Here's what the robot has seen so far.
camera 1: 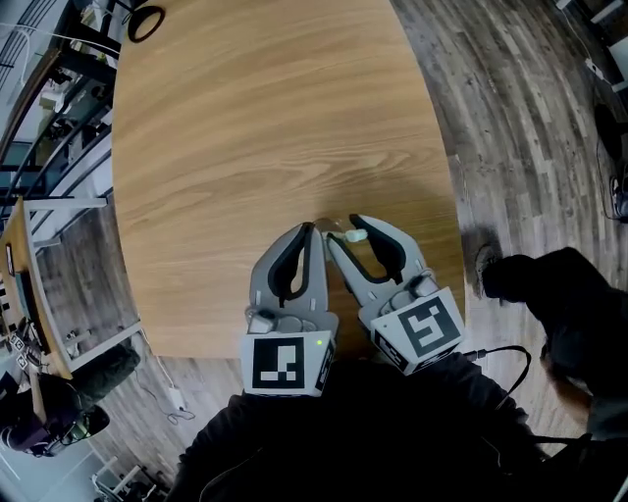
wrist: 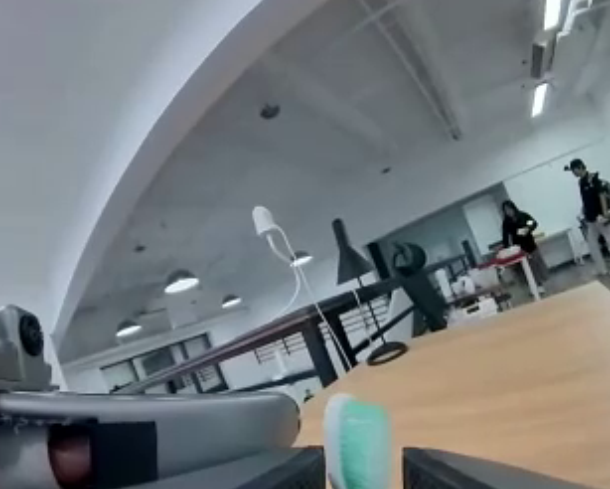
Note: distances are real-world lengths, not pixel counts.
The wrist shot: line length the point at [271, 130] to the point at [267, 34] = 2.63 m
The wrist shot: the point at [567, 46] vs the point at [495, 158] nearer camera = the point at [567, 46]
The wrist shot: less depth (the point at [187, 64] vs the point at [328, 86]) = the point at [187, 64]
